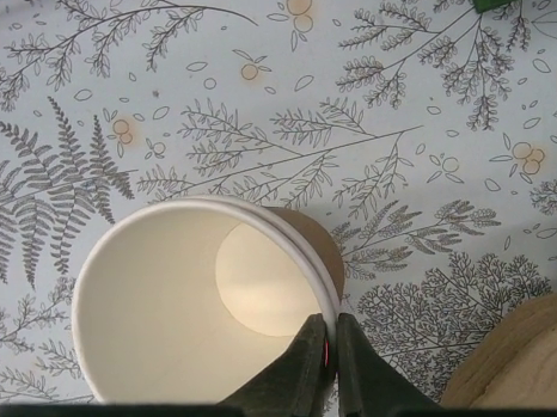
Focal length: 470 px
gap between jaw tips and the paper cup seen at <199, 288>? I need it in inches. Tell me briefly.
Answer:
That's about 3.4 inches.
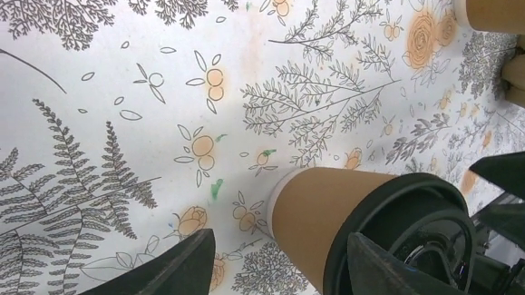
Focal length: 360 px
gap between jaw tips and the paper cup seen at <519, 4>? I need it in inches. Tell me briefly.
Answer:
That's about 10.7 inches.
